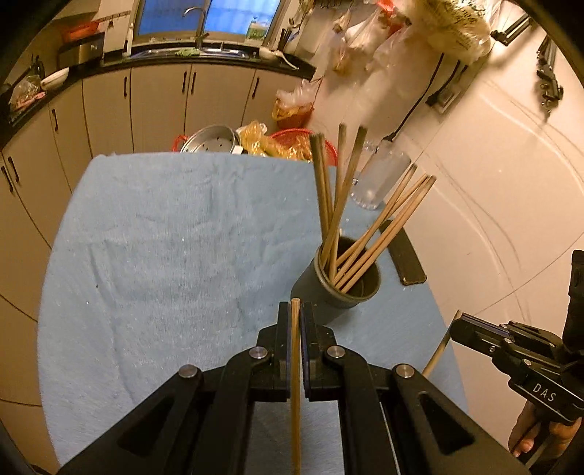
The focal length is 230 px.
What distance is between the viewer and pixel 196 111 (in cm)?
107.7

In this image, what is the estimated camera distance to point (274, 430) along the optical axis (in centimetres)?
19.8

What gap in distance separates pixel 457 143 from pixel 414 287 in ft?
1.277

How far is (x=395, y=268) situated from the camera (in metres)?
0.416

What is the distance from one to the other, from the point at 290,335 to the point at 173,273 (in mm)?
227

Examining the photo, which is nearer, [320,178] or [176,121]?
[320,178]

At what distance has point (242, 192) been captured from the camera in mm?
386

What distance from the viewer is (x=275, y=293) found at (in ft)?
0.988

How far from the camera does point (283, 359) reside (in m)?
0.080

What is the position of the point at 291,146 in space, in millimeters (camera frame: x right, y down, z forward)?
(1, -433, 866)

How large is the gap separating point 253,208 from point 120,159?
31.0cm

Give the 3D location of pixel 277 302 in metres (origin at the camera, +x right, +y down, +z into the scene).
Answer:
(-0.019, 0.069, 0.295)

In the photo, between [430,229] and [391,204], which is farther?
[430,229]

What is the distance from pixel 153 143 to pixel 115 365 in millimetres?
1471

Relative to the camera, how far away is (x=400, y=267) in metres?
0.411

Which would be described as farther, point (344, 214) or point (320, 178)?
point (344, 214)

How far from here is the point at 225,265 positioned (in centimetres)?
29.9

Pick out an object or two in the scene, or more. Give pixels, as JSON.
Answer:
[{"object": "slim wooden chopstick", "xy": [295, 384]}]
